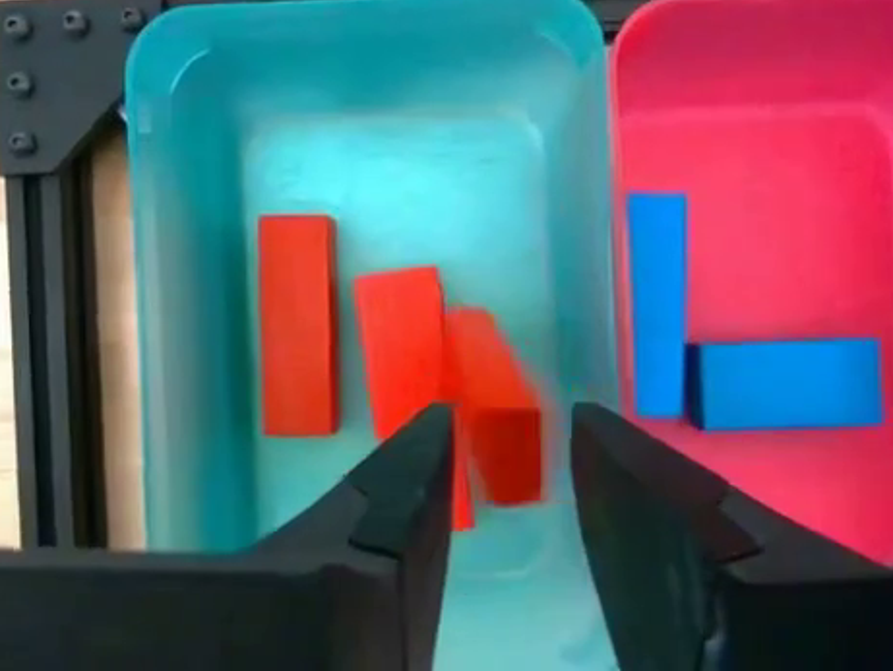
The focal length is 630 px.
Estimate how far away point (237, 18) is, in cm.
16.9
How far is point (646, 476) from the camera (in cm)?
7.6
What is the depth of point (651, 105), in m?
0.22
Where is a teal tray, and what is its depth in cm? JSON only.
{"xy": [396, 111], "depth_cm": 22.6}
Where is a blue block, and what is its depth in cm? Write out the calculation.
Position in the image: (769, 383)
Edge pixels: (690, 387), (880, 382)
Size in pixels = sqrt((880 - 690)**2 + (387 - 382)**2) = 190 px
Physical size ~ 6.3 cm
Depth = focal length * physical size / size in pixels = 630 * 6.3 / 190 = 20.9 cm
